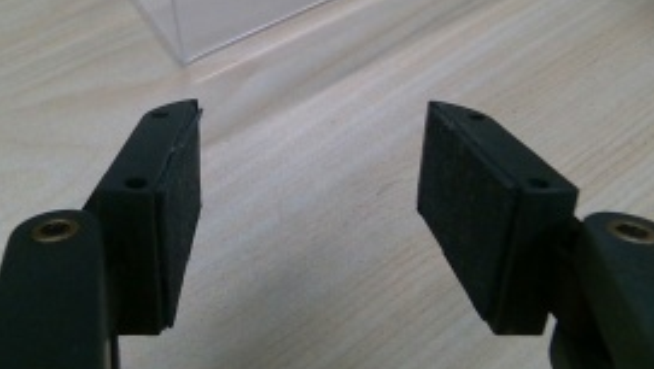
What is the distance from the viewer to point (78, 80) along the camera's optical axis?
0.511ft

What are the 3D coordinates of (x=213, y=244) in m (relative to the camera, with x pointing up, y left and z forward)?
(-0.016, 0.030, 0.137)

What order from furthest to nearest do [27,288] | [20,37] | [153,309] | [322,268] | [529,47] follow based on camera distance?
1. [529,47]
2. [20,37]
3. [322,268]
4. [153,309]
5. [27,288]

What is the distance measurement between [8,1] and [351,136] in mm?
127

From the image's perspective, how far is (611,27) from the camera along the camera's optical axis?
0.638 ft

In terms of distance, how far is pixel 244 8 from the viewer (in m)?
0.158

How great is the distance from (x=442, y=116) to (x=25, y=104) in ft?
0.417

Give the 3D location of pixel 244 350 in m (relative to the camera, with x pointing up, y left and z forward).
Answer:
(-0.039, 0.020, 0.126)

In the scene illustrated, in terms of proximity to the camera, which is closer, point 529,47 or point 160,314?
point 160,314

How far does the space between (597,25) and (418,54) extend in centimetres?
7.0

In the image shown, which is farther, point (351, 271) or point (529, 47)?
point (529, 47)

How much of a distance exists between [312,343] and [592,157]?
0.102 m

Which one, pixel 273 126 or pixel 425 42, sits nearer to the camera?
pixel 273 126

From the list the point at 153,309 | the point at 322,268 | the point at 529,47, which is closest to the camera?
the point at 153,309

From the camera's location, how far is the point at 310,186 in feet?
0.489

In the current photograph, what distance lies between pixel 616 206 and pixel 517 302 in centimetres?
9.5

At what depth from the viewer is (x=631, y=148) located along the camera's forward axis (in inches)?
6.66

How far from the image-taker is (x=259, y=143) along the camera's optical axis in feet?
0.503

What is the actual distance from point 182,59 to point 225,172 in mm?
42

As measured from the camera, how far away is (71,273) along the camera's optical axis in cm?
6.1

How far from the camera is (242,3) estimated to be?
0.155 meters

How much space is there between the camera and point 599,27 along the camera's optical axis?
0.194 meters

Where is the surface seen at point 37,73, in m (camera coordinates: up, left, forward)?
(0.035, 0.091, 0.155)
